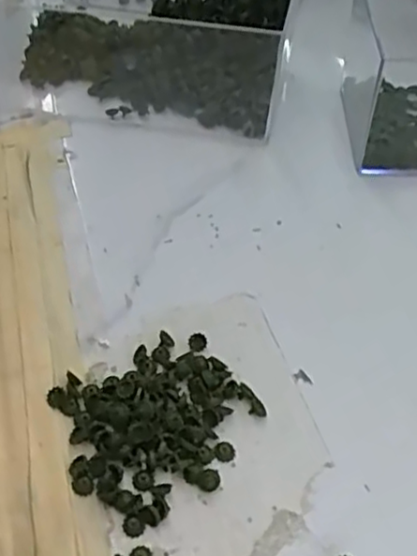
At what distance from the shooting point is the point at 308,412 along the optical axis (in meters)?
0.284

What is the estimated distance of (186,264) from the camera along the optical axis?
13.07 inches

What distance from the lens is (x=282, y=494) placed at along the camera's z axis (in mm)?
260

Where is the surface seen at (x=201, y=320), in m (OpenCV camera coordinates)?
(-0.004, 0.019, 0.311)

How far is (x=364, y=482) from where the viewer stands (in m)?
0.266

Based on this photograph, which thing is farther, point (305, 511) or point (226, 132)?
point (226, 132)

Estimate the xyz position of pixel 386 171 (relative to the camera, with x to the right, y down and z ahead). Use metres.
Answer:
(0.095, -0.058, 0.373)

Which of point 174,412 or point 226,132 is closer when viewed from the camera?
point 174,412

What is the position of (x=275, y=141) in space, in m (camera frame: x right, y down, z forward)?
(0.038, -0.079, 0.393)

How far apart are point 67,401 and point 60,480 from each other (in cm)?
3.4

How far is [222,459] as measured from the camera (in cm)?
26.9

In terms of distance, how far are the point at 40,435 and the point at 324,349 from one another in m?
0.127

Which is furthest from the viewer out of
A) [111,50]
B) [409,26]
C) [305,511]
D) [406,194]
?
[409,26]

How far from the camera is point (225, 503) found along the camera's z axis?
0.258 meters

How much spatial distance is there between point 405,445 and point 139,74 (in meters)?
0.261

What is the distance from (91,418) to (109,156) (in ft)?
0.554

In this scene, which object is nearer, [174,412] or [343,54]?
[174,412]

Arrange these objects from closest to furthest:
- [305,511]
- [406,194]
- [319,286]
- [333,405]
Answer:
1. [305,511]
2. [333,405]
3. [319,286]
4. [406,194]

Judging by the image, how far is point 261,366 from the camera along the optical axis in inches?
11.64

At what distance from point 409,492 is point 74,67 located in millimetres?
312

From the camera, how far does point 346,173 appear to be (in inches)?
14.78

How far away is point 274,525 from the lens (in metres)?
0.253

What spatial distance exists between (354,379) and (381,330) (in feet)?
0.103
